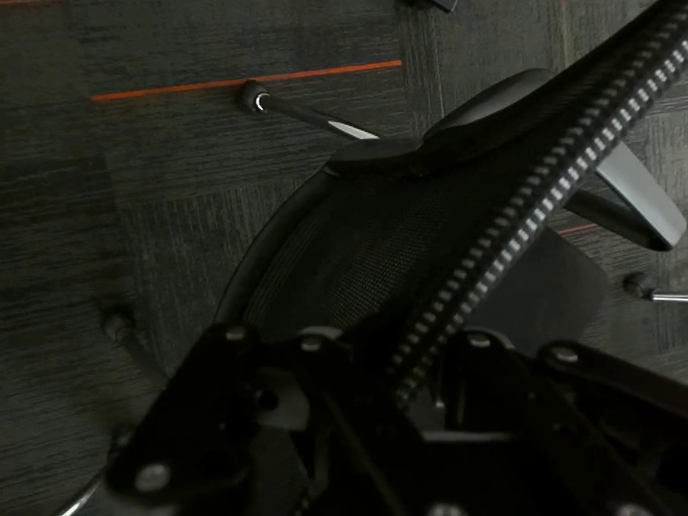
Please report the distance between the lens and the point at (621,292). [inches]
55.0 inches
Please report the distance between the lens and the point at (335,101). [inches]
42.4 inches
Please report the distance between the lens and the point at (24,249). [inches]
36.7 inches
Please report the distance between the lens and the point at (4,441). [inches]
38.0 inches
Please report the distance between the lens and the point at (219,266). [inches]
41.4 inches
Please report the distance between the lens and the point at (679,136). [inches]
54.3 inches
